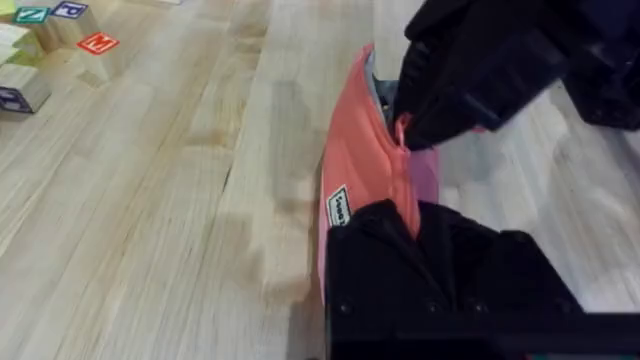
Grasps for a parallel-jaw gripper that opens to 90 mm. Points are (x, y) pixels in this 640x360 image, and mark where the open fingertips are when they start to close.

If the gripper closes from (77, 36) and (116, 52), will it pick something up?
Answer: No

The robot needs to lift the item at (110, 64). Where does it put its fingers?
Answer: [[59, 75], [148, 55]]

